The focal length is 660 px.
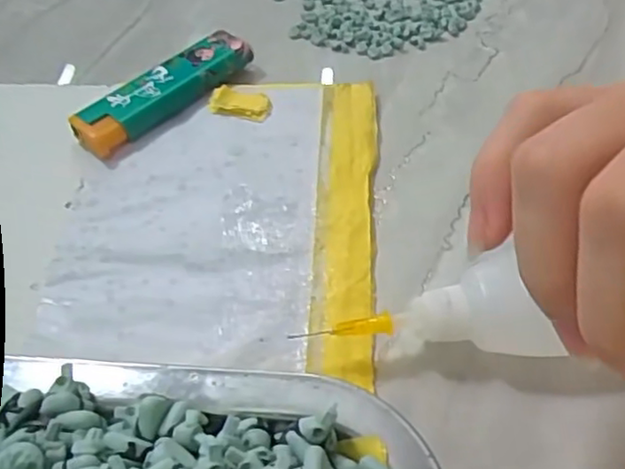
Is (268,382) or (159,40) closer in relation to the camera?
(268,382)

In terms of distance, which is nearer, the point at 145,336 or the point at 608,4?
the point at 145,336

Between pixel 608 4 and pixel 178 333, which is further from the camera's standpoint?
pixel 608 4

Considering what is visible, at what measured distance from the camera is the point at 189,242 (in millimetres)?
228

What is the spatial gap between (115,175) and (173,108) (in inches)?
1.44

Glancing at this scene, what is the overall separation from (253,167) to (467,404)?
0.377 feet

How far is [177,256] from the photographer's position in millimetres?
225

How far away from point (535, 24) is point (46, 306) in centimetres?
23.8

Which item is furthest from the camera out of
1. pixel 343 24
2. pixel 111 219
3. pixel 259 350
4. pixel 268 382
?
pixel 343 24

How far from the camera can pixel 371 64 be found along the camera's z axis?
287 mm

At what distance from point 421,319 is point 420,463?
0.044 m

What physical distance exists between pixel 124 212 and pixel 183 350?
6.1cm

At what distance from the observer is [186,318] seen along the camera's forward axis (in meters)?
0.212

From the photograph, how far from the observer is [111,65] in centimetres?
29.6

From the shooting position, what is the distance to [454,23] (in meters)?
0.298

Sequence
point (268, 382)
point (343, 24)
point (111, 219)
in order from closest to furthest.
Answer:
point (268, 382), point (111, 219), point (343, 24)

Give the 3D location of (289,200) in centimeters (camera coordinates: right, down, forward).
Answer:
(-0.8, -1.2, 23.9)

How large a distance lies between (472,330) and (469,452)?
34 millimetres

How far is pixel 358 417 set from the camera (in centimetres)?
17.5

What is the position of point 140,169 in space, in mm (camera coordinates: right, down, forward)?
(-65, -25, 249)

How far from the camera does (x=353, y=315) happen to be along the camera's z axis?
211mm

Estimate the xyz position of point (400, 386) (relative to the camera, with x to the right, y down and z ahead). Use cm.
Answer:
(2.7, 4.6, 20.0)

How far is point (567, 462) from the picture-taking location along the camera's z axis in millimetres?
184
